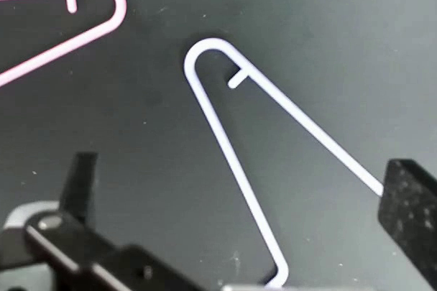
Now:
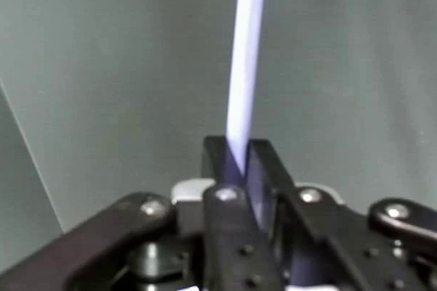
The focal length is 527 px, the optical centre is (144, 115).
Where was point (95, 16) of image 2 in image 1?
out of view
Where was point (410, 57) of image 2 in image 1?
hidden
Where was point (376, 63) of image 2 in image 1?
out of view
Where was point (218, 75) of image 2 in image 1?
out of view
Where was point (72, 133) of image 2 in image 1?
out of view
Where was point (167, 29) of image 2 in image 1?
out of view
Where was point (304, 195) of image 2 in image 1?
on the gripper
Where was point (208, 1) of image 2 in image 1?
hidden
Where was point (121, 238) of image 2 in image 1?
on the gripper
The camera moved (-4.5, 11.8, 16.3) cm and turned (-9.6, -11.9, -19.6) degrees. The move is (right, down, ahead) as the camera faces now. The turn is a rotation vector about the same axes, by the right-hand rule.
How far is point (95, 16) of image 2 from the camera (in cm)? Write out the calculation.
Match in image 1: out of view, so can't triangulate
Estimated depth ≈ 32.1 cm
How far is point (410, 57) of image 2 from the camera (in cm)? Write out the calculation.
Match in image 1: hidden, so can't triangulate
Estimated depth ≈ 25.7 cm
